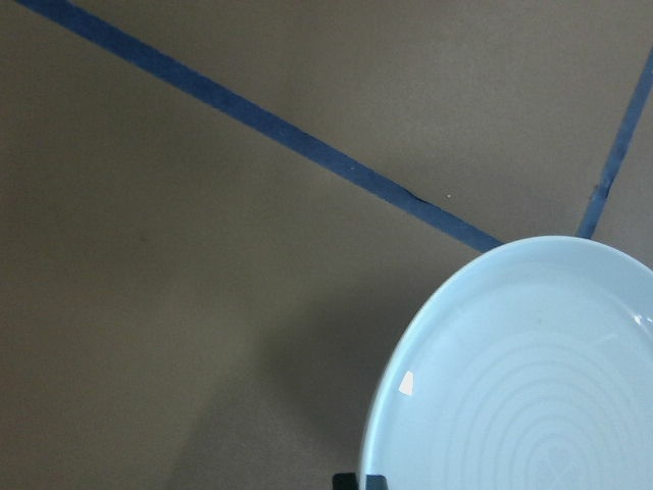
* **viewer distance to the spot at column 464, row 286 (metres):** 0.183
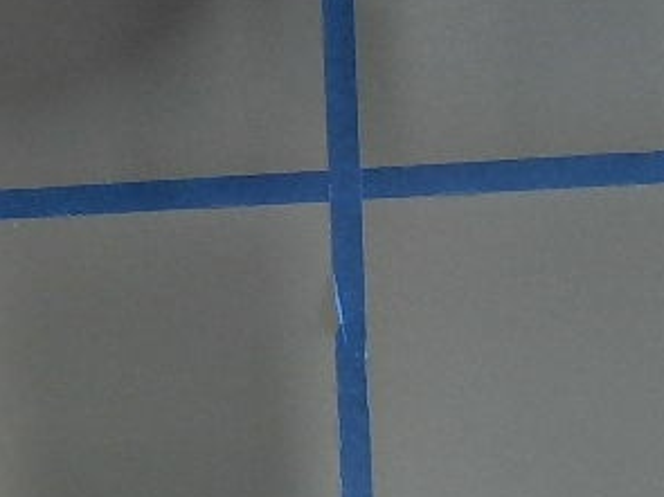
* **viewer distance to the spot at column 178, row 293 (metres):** 0.334
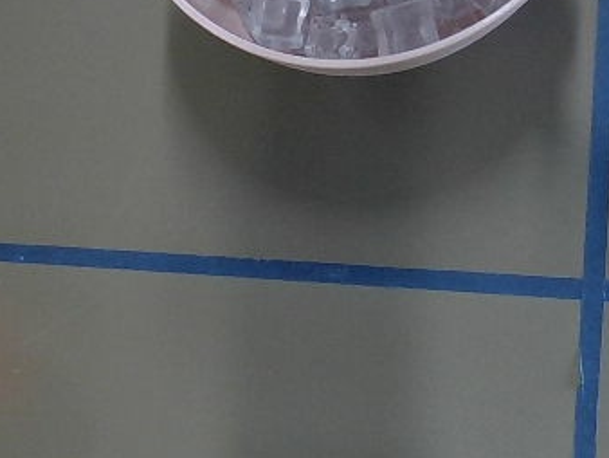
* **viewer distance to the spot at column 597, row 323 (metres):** 0.388
